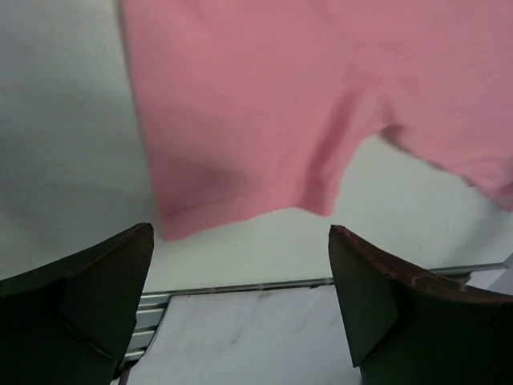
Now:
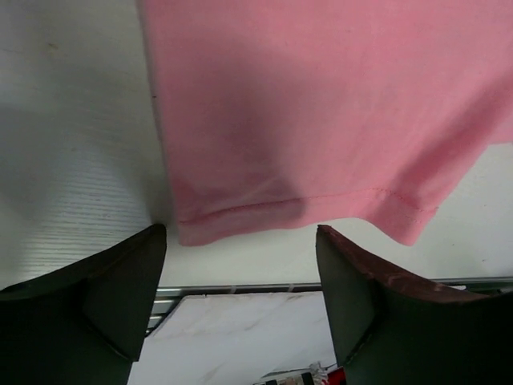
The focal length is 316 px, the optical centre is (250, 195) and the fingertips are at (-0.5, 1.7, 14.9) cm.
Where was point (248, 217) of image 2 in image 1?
[213, 210]
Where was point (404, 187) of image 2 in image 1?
[313, 175]
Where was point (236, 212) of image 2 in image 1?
[204, 207]
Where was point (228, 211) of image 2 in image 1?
[198, 206]
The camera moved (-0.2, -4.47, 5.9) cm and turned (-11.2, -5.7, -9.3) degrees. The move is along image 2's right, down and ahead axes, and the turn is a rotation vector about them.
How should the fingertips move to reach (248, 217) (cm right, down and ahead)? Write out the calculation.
In image 1: (213, 210)
Lens distortion: small
With the camera's turn undone = (213, 210) rotated by (11.2, 5.7, 9.3) degrees = (247, 145)
Parallax in y = 145 - 217 = -72 px
Pixels from centre = 145 - 195 = -50 px
Depth = (focal length · move down - pixels from centre · move ahead) / parallax = (316 · (-4.47) - (-50) · 5.9) / (-72) = (-1412.52 - (-295)) / (-72) = -1117.52 / (-72) = 15.5 cm
Right of the camera = (x - centre x) · depth / focal length = (248 - 250) · 15.5 / 316 = -0.1 cm
Down from the camera = (y - centre y) · depth / focal length = (217 - 195) · 15.5 / 316 = 1.1 cm
From the fingertips = (right, down, depth) - fingertips = (-0.1, 1.1, 15.5) - (-0.5, 1.7, 14.9) = (0.4, -0.6, 0.6) cm
Would the fingertips close on that exact spot? maybe
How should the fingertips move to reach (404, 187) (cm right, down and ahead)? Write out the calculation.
In image 1: (313, 175)
Lens distortion: small
With the camera's turn undone = (313, 175) rotated by (11.2, 5.7, 9.3) degrees = (357, 124)
Parallax in y = 124 - 187 = -63 px
Pixels from centre = 124 - 195 = -71 px
Depth = (focal length · move down - pixels from centre · move ahead) / parallax = (316 · (-4.47) - (-71) · 5.9) / (-63) = (-1412.52 - (-418.9)) / (-63) = -993.62 / (-63) = 15.8 cm
Right of the camera = (x - centre x) · depth / focal length = (404 - 250) · 15.8 / 316 = 7.7 cm
Down from the camera = (y - centre y) · depth / focal length = (187 - 195) · 15.8 / 316 = -0.4 cm
From the fingertips = (right, down, depth) - fingertips = (7.7, -0.4, 15.8) - (-0.5, 1.7, 14.9) = (8.2, -2.1, 0.9) cm
Would the fingertips close on that exact spot? no
